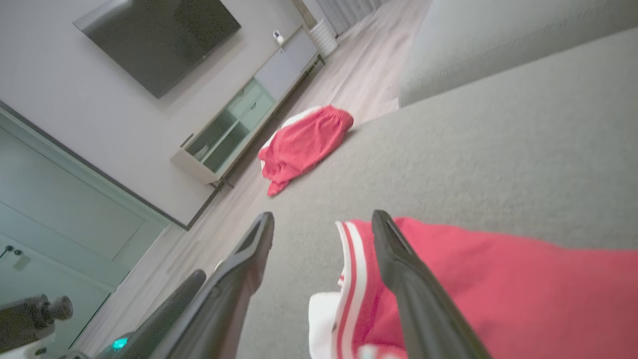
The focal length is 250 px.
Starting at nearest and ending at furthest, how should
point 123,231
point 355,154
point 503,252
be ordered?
point 503,252
point 355,154
point 123,231

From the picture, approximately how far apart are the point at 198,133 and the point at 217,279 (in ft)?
7.431

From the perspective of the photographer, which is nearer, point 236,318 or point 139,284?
point 236,318

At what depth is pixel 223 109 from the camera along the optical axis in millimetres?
2172

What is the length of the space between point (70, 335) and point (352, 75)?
3692 millimetres

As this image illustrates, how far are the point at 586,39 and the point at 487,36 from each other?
0.134 metres

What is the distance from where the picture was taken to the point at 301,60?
107.56 inches

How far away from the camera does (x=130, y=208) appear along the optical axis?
2648 mm

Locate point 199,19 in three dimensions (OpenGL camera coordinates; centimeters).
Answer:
(-112.7, 169.8, -225.3)

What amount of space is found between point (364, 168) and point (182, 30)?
8.803ft

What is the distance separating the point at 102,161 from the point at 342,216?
231.3 centimetres

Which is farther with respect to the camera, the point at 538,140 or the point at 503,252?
the point at 538,140

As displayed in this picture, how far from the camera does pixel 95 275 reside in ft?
8.269

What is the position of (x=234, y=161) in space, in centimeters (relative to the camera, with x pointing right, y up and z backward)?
(-74.4, 33.4, -215.0)

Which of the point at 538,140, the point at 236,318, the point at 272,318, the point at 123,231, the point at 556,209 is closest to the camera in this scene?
the point at 236,318

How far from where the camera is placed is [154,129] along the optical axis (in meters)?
2.061

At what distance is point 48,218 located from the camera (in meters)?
2.265

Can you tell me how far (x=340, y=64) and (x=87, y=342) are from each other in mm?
3642

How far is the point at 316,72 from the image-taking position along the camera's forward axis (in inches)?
119.97

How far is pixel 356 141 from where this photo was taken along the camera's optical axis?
406 mm

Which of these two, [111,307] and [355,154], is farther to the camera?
[111,307]

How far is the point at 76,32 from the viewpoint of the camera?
5.659ft

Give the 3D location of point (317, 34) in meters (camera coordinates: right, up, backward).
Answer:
(-0.020, 2.030, -2.991)
